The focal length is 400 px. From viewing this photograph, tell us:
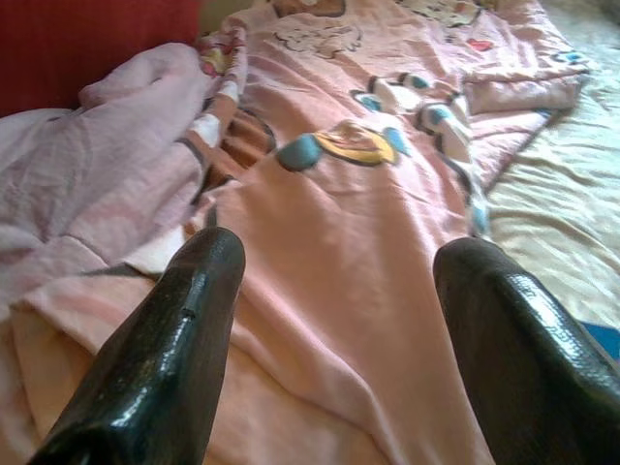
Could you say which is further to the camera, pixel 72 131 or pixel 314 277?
pixel 72 131

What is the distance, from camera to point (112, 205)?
0.284m

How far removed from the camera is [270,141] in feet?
1.414

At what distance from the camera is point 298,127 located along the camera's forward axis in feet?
1.443

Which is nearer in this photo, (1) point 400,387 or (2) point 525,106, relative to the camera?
(1) point 400,387

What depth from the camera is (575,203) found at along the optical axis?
47.4cm

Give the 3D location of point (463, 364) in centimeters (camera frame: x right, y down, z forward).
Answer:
(3.5, 3.0, 8.7)

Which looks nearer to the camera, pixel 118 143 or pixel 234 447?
pixel 234 447

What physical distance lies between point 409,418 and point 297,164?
182 millimetres

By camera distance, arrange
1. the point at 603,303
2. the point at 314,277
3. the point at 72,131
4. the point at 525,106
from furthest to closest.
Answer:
the point at 525,106, the point at 603,303, the point at 72,131, the point at 314,277

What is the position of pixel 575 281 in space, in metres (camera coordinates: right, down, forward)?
(0.265, 0.048, 0.380)

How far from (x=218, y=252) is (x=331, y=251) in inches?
7.09

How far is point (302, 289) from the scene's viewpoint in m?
0.257

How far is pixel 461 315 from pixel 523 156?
0.527 m

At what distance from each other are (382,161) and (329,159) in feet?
0.135

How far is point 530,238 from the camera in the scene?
0.416 m

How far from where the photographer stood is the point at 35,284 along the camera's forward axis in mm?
234

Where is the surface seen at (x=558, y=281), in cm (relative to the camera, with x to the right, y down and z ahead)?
(24.5, 4.8, 37.7)

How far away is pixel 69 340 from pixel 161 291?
0.627 feet

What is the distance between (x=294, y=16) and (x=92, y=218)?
60.7 cm

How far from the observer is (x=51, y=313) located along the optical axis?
21.6cm

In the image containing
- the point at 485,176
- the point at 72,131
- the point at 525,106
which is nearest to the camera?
the point at 72,131

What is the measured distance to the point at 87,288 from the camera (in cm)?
22.9
